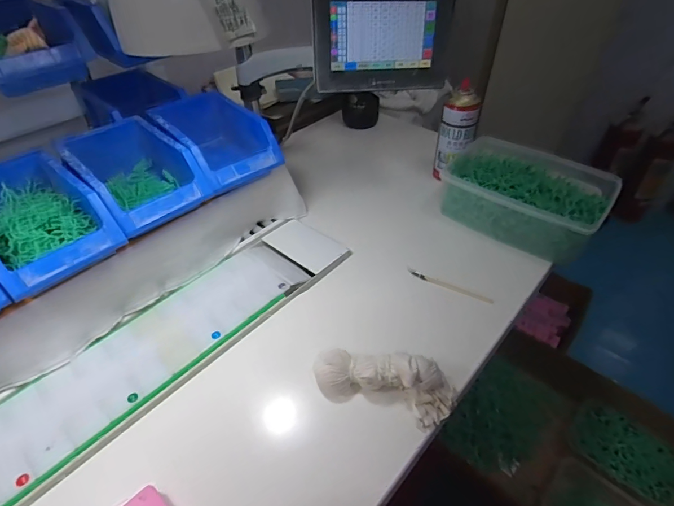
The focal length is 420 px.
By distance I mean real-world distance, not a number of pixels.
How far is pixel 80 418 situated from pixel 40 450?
0.138 feet

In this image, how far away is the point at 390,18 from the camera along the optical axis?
585 millimetres

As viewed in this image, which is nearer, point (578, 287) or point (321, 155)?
point (321, 155)

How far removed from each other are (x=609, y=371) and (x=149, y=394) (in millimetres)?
1604

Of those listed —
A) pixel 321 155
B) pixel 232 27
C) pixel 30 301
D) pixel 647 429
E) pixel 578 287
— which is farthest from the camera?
pixel 578 287

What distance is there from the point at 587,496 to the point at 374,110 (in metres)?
0.84

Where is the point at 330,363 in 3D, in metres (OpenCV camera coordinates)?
(-0.007, 0.126, 0.477)

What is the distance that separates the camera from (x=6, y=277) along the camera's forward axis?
42.6 cm

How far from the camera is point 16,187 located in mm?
533

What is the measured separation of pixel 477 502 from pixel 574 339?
3.833ft

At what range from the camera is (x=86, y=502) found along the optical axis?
60.0cm

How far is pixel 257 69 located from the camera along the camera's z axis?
0.80m

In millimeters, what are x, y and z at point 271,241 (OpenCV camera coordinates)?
(-109, -19, 690)

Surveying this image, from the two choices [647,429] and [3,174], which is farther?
[647,429]

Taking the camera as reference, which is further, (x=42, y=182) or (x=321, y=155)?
(x=321, y=155)

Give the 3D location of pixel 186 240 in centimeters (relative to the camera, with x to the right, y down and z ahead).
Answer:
(-21.5, -1.9, 60.0)

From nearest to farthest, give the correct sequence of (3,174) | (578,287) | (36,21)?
(3,174)
(36,21)
(578,287)

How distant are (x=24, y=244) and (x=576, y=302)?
156.2 cm

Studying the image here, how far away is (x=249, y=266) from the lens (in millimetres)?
628

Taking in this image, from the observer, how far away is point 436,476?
60.2 centimetres

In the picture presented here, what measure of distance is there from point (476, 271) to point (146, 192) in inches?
20.81

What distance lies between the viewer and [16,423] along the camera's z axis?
0.46 m

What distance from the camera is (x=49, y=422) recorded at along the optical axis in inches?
18.07
